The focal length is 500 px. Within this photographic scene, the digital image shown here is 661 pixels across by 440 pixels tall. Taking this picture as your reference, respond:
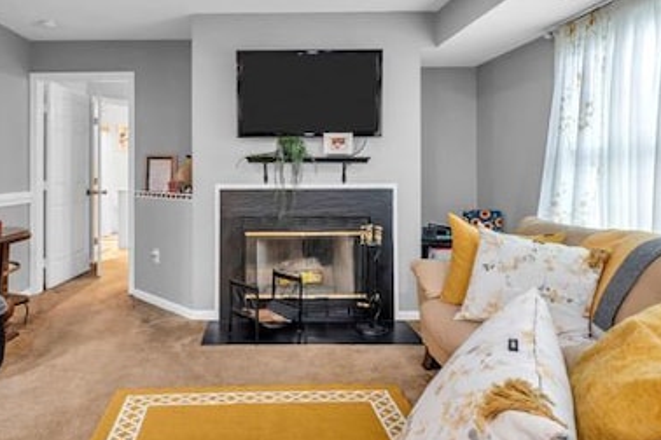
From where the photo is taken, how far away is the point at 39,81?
4191mm

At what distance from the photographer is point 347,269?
3.98 metres

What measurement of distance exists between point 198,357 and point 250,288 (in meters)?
0.61

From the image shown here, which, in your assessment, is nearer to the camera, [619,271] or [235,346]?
[619,271]

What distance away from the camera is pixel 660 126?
2.82m

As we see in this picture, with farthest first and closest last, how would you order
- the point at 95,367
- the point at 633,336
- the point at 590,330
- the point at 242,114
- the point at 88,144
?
the point at 88,144 → the point at 242,114 → the point at 95,367 → the point at 590,330 → the point at 633,336

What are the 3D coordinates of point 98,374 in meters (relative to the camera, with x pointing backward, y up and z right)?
(-2.82, -0.90, -1.36)

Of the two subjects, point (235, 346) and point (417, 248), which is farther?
point (417, 248)

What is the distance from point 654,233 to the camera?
2871 mm

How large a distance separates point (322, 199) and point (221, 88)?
1177mm

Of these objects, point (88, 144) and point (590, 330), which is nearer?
point (590, 330)

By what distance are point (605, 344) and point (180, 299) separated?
11.2 ft

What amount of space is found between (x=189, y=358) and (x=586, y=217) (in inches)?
106

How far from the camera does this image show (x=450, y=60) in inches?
177

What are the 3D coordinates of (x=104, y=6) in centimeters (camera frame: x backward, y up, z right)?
(-333, 158, -167)

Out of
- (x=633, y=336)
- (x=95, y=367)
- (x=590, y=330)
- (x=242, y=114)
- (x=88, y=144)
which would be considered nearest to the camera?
(x=633, y=336)

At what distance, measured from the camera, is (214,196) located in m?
3.76

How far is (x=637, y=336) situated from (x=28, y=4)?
394 cm

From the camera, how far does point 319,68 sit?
146 inches

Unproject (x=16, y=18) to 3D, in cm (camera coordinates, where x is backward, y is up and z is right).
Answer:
(-350, 161, -250)

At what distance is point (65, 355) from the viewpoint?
305 centimetres

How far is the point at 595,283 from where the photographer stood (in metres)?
2.49

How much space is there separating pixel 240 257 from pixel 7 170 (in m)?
2.17
